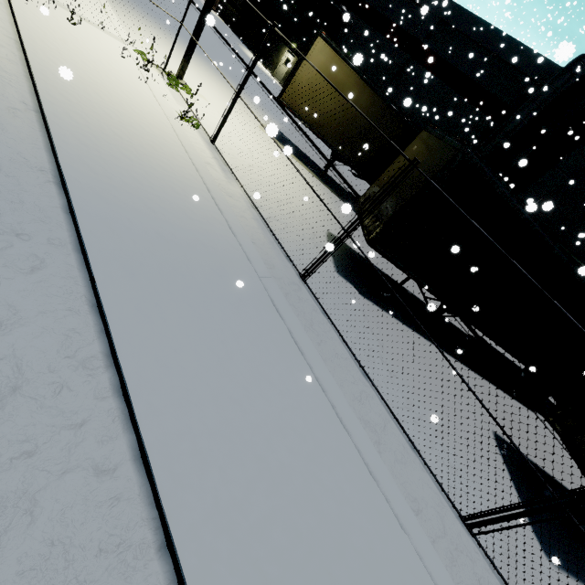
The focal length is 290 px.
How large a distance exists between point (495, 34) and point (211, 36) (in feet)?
62.2

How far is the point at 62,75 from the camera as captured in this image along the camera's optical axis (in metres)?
3.62

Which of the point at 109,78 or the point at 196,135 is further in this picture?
the point at 196,135

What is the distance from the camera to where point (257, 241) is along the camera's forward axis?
6234mm

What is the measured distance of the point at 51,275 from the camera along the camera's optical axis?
3.08 metres

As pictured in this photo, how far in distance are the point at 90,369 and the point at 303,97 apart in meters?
13.2

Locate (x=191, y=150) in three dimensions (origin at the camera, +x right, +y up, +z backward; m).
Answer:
(-2.29, 3.22, -6.63)

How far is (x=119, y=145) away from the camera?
5.05 m

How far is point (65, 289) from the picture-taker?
307 centimetres

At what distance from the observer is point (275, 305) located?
16.1 feet

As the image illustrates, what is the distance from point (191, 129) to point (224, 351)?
22.7 feet

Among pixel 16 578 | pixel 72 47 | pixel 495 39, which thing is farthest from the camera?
pixel 495 39

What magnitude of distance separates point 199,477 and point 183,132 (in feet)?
23.8

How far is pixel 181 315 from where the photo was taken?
359cm

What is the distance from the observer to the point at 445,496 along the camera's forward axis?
15.7 feet

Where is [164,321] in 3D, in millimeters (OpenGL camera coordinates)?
(-1490, -334, -3395)

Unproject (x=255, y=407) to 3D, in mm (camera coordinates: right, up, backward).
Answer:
(-434, -1344, -3426)

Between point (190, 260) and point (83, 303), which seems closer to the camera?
point (83, 303)

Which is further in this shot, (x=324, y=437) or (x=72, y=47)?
(x=72, y=47)

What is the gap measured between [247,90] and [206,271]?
55.2 feet

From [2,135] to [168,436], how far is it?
445 cm

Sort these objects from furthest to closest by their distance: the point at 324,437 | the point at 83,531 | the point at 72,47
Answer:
the point at 72,47, the point at 324,437, the point at 83,531

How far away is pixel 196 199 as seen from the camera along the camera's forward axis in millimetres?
4969
